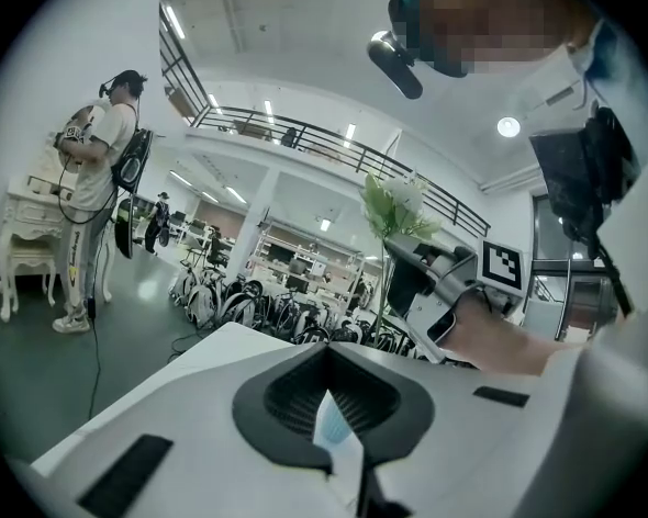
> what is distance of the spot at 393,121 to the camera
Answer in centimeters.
309.0 centimeters
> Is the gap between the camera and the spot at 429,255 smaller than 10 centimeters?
nope
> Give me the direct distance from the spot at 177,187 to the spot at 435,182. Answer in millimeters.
8227 millimeters
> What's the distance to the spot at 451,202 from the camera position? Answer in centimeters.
324.5 centimeters
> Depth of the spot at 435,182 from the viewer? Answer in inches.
128.8 inches
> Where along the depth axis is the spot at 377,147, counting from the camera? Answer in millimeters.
4830 millimeters
